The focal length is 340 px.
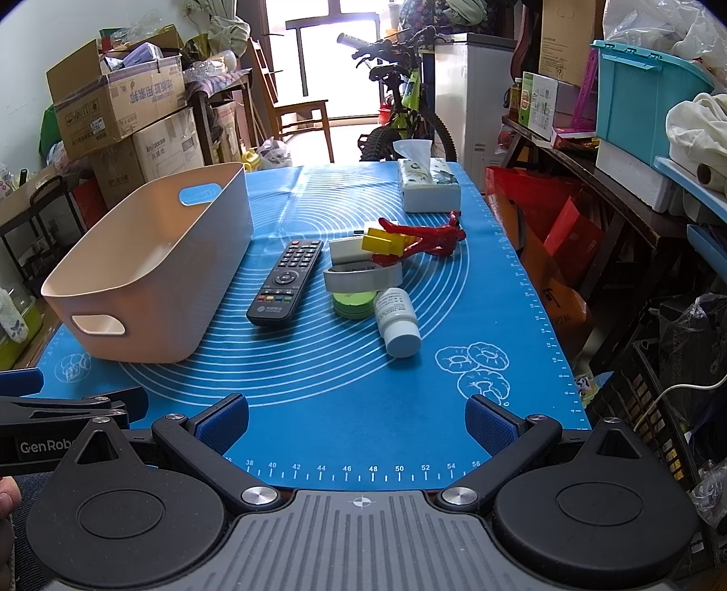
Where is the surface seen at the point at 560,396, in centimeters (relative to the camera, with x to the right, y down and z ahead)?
(18.1, 7.0, 26.9)

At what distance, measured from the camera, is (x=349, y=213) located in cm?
53.3

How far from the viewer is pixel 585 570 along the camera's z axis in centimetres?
3.3

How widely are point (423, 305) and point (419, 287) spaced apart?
0.098ft

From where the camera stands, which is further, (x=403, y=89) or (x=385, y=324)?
(x=403, y=89)

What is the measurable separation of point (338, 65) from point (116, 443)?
11.244 ft

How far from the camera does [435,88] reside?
1714 mm

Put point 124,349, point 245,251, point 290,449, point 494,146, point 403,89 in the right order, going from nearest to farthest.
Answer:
point 290,449 → point 124,349 → point 245,251 → point 403,89 → point 494,146

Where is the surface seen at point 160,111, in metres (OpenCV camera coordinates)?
(-0.715, -0.740, 0.878)

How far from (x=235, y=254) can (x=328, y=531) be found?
1.367 feet

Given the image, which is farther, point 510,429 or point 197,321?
point 197,321

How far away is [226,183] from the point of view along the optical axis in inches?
18.03

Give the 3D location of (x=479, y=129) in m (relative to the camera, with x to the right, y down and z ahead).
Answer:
(0.544, -0.889, 1.336)

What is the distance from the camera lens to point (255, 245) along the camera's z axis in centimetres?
48.3

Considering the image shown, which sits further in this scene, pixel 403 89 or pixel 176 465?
pixel 403 89

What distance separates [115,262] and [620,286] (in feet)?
3.51

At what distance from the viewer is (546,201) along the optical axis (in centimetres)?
98.6

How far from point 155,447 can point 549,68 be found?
132.5 cm

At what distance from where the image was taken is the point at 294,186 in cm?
64.0

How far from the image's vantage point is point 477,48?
3.471 ft

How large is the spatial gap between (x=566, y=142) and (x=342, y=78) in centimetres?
267.3

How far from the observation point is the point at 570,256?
827mm

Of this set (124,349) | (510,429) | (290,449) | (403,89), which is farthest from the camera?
(403,89)
